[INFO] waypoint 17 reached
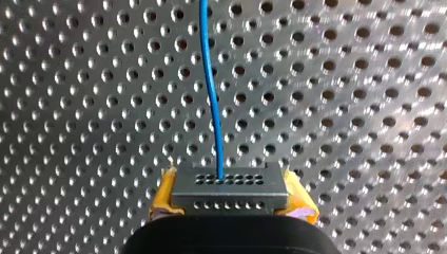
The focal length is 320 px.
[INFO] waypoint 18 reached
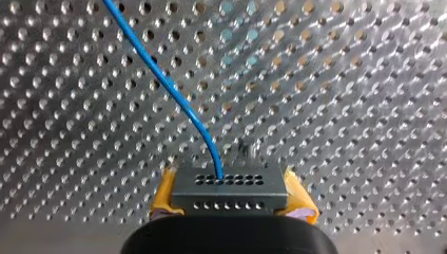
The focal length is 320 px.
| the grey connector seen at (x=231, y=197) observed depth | 11.1 cm |
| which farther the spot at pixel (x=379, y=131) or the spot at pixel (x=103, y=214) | The spot at pixel (x=103, y=214) |
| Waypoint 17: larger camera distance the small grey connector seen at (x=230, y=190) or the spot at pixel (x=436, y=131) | The spot at pixel (x=436, y=131) |
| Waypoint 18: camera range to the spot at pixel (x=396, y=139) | 27.3 cm |
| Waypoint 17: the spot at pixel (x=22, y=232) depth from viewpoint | 30.6 cm |
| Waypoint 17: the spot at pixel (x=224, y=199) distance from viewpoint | 11.1 cm |
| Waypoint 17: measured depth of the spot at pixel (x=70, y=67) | 24.6 cm |
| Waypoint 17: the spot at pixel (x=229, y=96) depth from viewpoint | 23.0 cm |
